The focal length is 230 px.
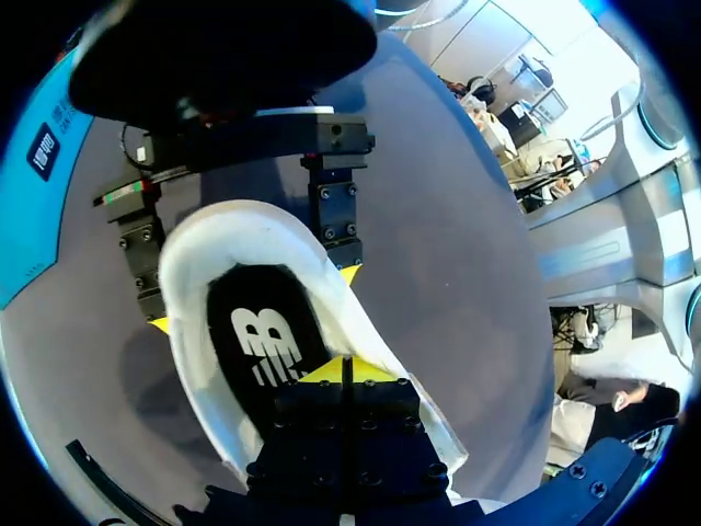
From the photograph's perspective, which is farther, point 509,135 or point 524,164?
point 524,164

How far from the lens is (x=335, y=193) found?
0.346ft

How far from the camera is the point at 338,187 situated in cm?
10.5

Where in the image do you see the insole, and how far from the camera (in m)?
[264,341], 0.116 m

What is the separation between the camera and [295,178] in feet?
0.612

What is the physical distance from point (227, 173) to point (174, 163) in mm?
121

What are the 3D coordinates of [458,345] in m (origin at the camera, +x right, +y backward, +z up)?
(0.110, -0.205, -0.077)

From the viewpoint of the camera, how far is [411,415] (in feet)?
0.218

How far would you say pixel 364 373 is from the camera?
3.55 inches

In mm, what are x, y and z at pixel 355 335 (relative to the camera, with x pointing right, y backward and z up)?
(3, -95, -29)

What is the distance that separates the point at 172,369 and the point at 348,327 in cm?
14.4

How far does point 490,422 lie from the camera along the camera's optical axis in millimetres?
202

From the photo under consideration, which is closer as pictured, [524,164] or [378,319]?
[378,319]

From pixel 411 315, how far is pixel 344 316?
12.0cm

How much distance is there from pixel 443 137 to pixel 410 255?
0.203m

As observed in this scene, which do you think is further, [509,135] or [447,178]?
[509,135]

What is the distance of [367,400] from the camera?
0.231 ft

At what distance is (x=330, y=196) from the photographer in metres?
0.105
